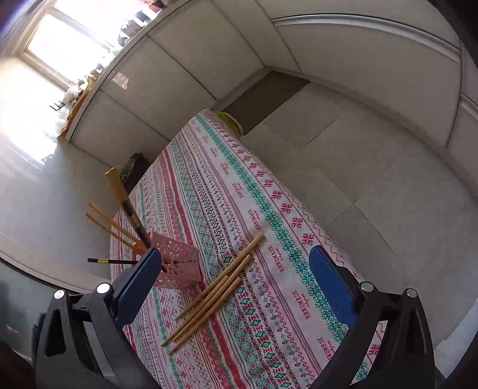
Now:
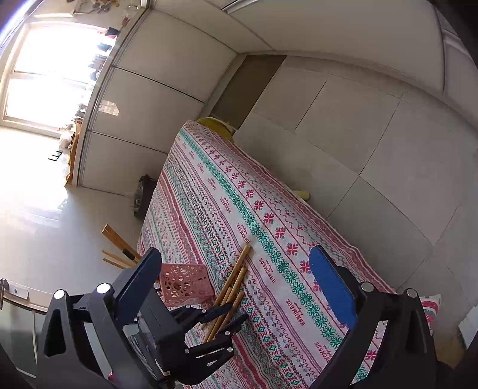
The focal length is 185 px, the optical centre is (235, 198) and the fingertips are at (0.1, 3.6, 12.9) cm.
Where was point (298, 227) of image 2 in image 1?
[314, 221]
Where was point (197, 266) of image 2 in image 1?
[189, 247]
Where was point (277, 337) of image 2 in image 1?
[273, 332]
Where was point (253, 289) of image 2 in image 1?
[255, 277]
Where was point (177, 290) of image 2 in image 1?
[166, 265]
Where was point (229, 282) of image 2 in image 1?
[230, 269]
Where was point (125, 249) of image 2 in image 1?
[124, 201]
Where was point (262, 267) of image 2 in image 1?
[271, 255]
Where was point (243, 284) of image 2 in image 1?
[243, 272]
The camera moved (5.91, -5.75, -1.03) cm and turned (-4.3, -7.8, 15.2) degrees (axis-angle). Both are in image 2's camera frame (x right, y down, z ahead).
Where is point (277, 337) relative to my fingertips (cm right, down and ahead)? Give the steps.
Same point in image 1: (273, 332)
Lens distortion: too large to triangulate
Depth ~ 20.0 cm
Right of the camera ~ 5.8 cm
Down from the camera ~ 19.6 cm
Offset = (right, down, depth) - fingertips = (5.8, 19.6, 20.0) - (0.1, 3.6, 12.9) = (5.7, 16.0, 7.1) cm
Between the fingers? no
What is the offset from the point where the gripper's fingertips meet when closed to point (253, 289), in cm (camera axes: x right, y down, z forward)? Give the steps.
Same point in image 1: (255, 277)
Lens distortion: small
Corrected for the turn = (255, 277) rotated by (4.3, 7.8, -15.2) degrees = (298, 252)
Disparity in x = 298 - 253 = 45 px
Pixels from centre = 298 - 235 = 63 px
Depth = (focal length * move right - pixels from centre * move ahead) / disparity = (185 * 5.91 - 63 * (-1.03)) / 45 = (1093.35 - (-64.89)) / 45 = 1158.24 / 45 = 25.7 cm
Right of the camera ~ 2.8 cm
Down from the camera ~ 13.9 cm
Offset = (right, down, depth) - fingertips = (2.8, 13.9, 25.7) - (0.1, 3.6, 12.9) = (2.7, 10.3, 12.8) cm
Between the fingers? no
